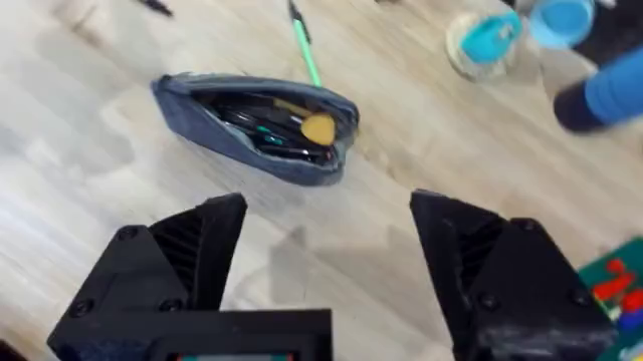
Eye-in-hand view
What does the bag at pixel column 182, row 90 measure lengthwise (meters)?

0.229

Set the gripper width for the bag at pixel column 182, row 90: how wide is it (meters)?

0.096

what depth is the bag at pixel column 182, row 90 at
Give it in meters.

0.373

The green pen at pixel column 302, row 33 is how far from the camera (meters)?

0.484

